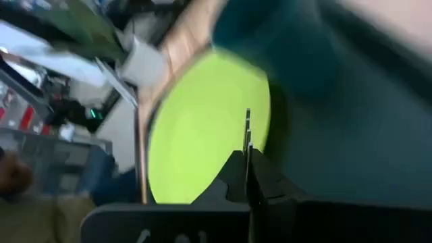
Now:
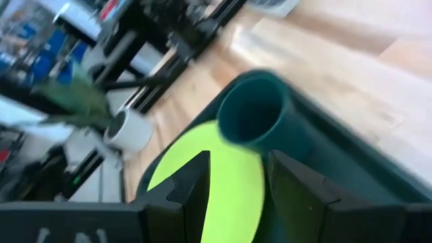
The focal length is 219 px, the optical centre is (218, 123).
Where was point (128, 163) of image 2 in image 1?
[142, 97]
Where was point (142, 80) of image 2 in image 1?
[152, 6]
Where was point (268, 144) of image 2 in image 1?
[270, 48]
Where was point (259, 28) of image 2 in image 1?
out of view
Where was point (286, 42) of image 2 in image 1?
out of view
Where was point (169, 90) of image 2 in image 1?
[183, 19]
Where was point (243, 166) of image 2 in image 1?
[251, 94]
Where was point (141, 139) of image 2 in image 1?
[153, 73]
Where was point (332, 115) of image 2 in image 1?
[374, 23]
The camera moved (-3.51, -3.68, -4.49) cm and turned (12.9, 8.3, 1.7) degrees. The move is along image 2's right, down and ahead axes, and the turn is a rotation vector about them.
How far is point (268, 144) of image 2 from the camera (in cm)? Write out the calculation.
In image 1: (270, 48)
Lens distortion: small
With the camera's turn undone = (270, 48) rotated by (-12.9, -8.3, -1.7) degrees = (234, 100)
Shift in y = 100 − 144 = -44 px
Pixels from centre = 100 − 123 = -23 px
Depth = (focal length × move down − pixels from centre × move ahead) / shift = (219 × (-3.68) − (-23) × (-4.49)) / (-44) = (-805.92 − 103.27) / (-44) = -909.19 / (-44) = 20.7 cm
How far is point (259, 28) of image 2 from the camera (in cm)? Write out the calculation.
In image 1: out of view, so can't triangulate
Estimated depth ≈ 46.6 cm
